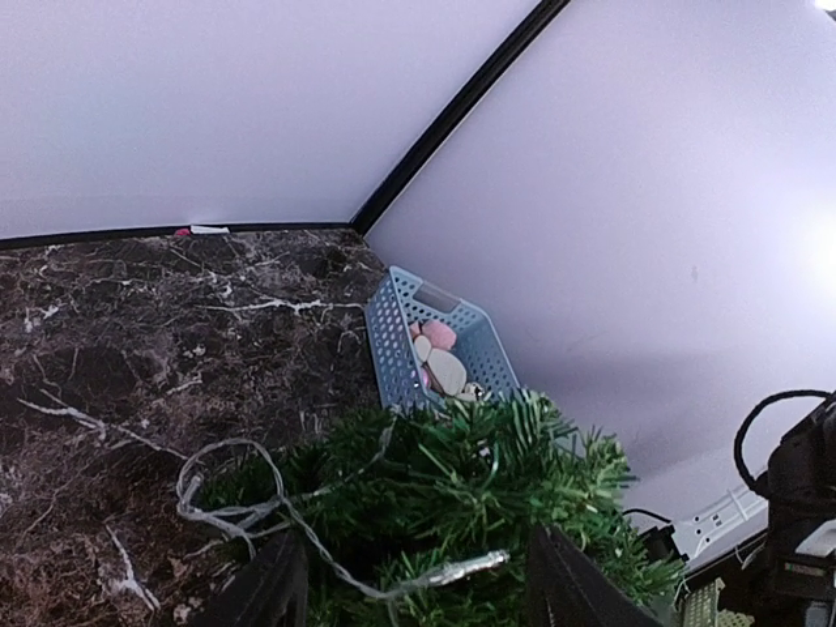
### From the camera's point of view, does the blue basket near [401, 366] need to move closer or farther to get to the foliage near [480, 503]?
closer

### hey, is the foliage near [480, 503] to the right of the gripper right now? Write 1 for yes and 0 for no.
1

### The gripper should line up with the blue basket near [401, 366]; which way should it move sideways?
left

